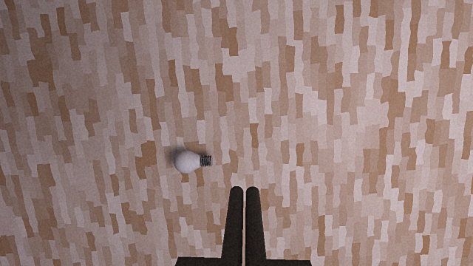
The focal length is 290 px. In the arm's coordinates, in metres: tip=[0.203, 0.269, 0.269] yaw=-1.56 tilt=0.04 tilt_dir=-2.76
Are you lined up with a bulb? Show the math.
Bulb: pixel (191, 161)
Going straight down, the gripper lands at: (243, 117)
Error right in the image ≈ -0.060 m
Error up in the image ≈ -0.046 m
Image right, in the arm's axes = (cos(yaw), sin(yaw)) = (cos(-1.56), sin(-1.56)) = (0.011, -1.000)
Image up, in the arm's axes = (-sin(yaw), cos(yaw)) = (1.000, 0.011)
Move = error right × image right + error up × image up = -0.060 × (0.011, -1.000) + (-0.046) × (1.000, 0.011) = (-0.047, 0.059) m
Goal = tip + move = (0.203, 0.269) + (-0.047, 0.059) = (0.156, 0.328) m
Distance to move = √((-0.047)² + 0.059²) = 0.075 m
Lined up (within 0.02 m)? 0.075 ≥ 0.02, so no
